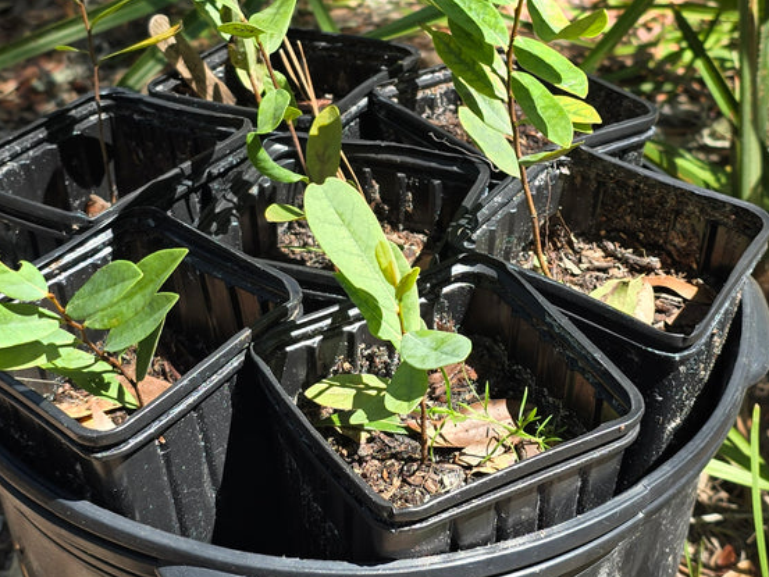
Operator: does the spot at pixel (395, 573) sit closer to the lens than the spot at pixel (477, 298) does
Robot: Yes.
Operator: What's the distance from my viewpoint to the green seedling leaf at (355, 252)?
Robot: 24 inches.
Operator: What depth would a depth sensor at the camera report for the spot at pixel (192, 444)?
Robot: 26 inches.
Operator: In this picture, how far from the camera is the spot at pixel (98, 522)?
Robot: 24 inches.
